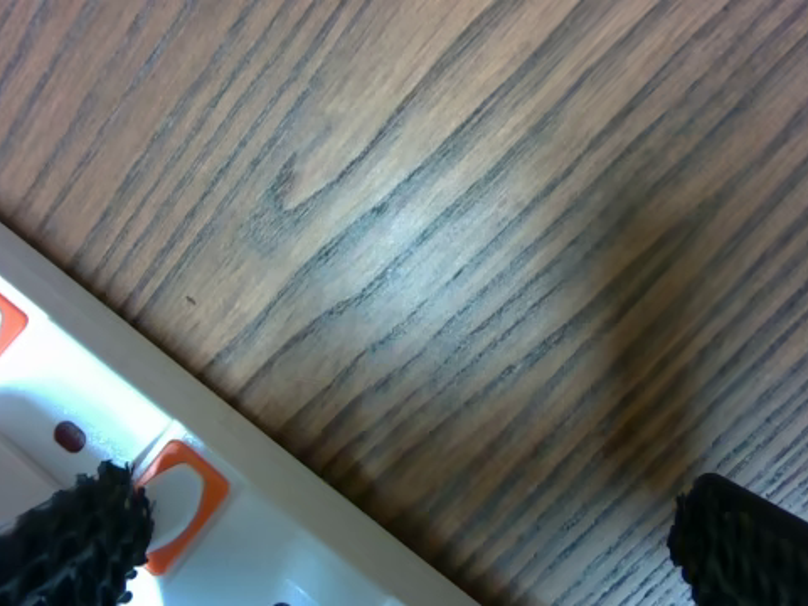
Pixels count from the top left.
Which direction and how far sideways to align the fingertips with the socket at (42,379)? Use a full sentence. Compared with the fingertips, the socket at (42,379) sits off to the side by 7.6 centimeters to the left.
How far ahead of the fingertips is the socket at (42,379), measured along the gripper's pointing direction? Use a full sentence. Looking down the gripper's axis, the fingertips are behind the socket at (42,379) by 1.9 centimeters.
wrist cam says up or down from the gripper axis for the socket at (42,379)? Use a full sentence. Going by the hand-eye camera, the hand must shift toward the socket at (42,379) up.
